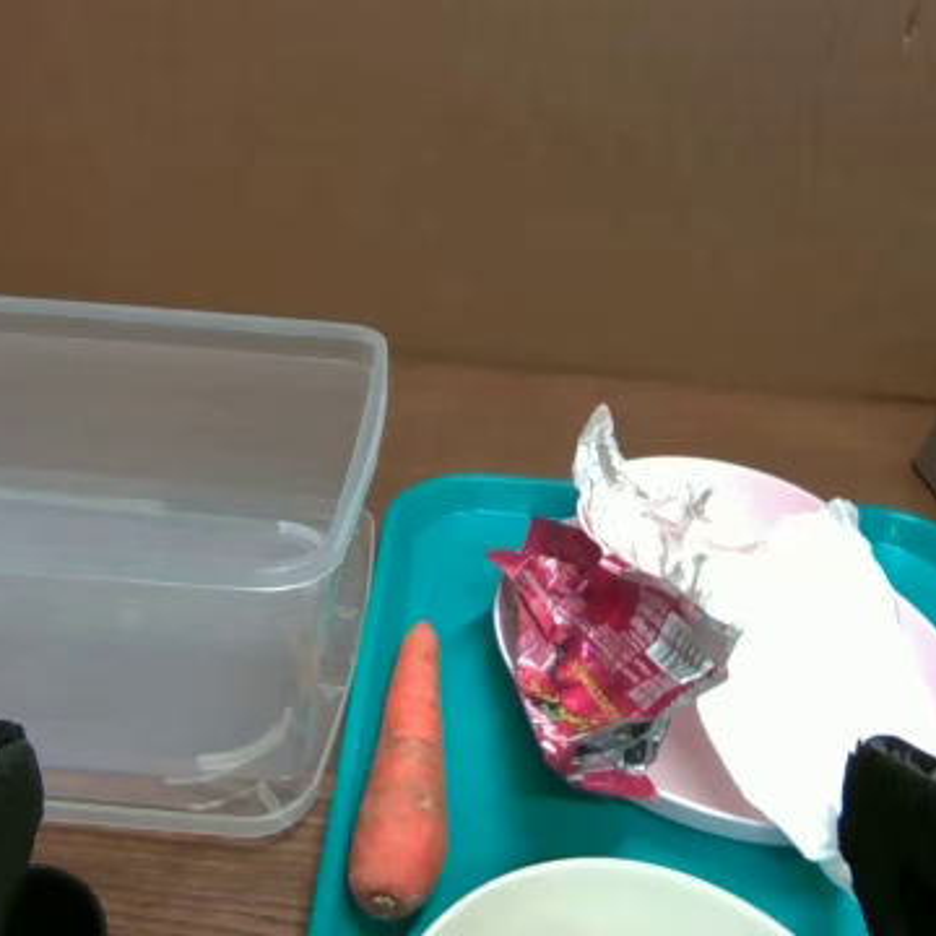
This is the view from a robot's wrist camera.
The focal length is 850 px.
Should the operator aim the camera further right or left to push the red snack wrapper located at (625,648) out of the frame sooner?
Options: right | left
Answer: left
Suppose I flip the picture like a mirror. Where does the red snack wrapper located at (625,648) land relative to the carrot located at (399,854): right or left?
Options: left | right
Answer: left
